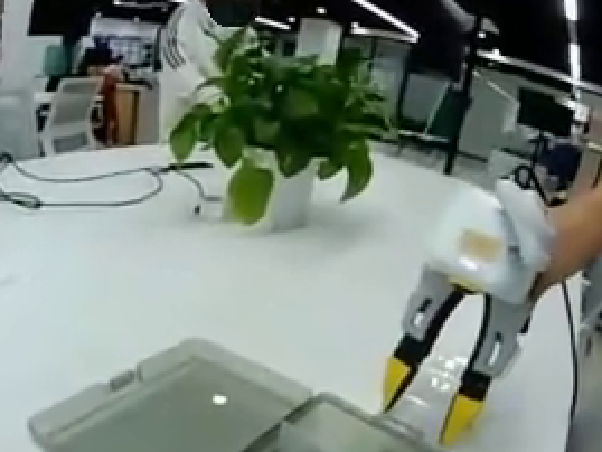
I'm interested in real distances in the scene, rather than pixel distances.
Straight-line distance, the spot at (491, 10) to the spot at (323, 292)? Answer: Roughly 532.6 cm in a straight line.
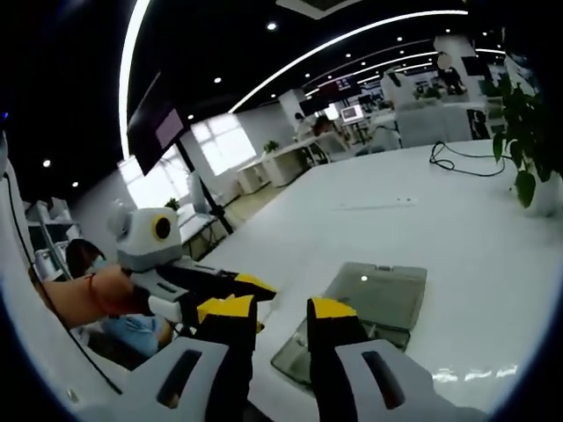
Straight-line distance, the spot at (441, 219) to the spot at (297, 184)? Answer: Roughly 85.8 cm in a straight line.
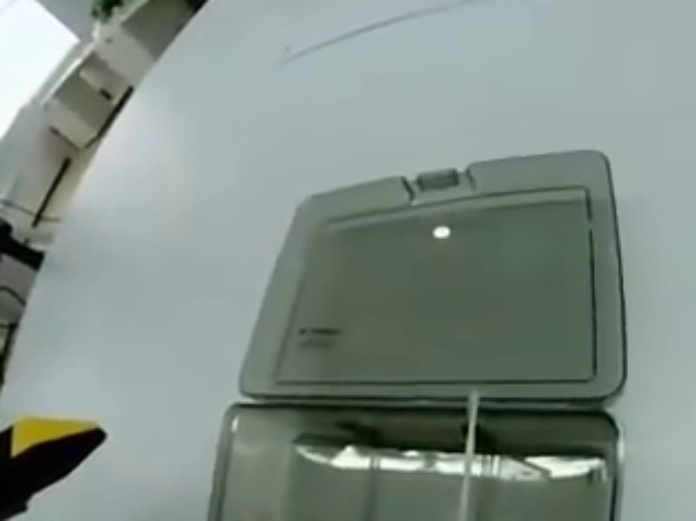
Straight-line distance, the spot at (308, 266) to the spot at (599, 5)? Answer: Roughly 29.8 cm in a straight line.
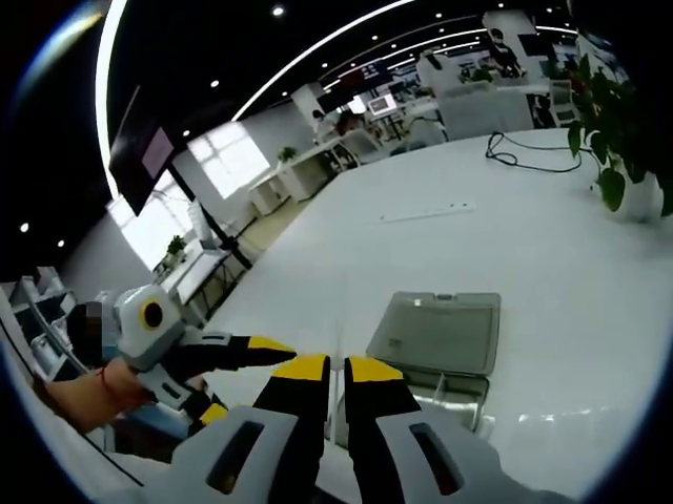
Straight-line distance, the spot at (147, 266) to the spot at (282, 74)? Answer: Roughly 496.4 cm in a straight line.
